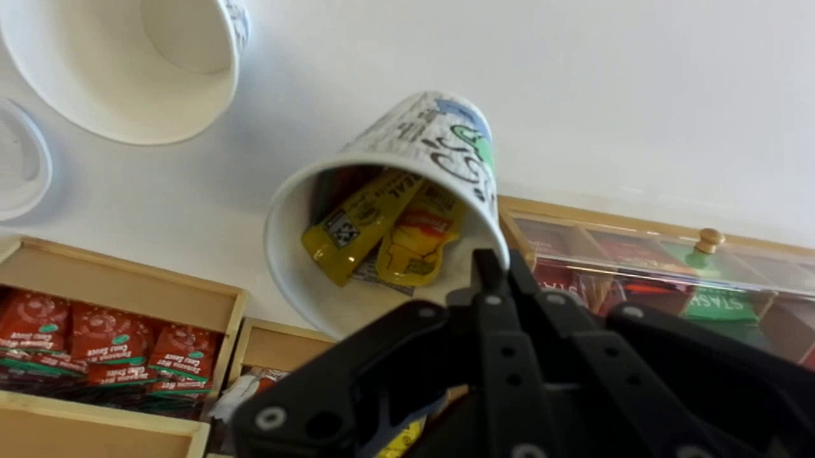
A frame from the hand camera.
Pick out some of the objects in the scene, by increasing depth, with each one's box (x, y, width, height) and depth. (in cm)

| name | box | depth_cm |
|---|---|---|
| yellow condiment packet | [301, 169, 122, 118] | 18.0 |
| red sauce packet | [0, 349, 32, 21] | 29.5 |
| red sauce packet | [87, 364, 71, 22] | 30.2 |
| red sauce packet | [0, 291, 70, 61] | 30.3 |
| red sauce packet | [31, 354, 57, 22] | 30.5 |
| red sauce packet | [71, 303, 81, 61] | 31.0 |
| white plastic lid | [0, 99, 53, 122] | 31.6 |
| red sauce packet | [150, 324, 70, 57] | 32.0 |
| red sauce packet | [148, 380, 64, 20] | 32.2 |
| green tea packet | [684, 286, 74, 37] | 34.3 |

